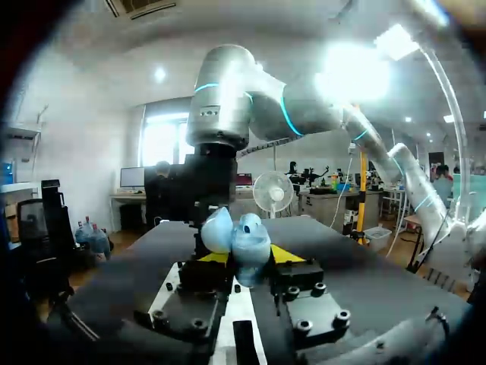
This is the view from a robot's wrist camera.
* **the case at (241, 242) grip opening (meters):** 0.024
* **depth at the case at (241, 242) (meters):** 0.092
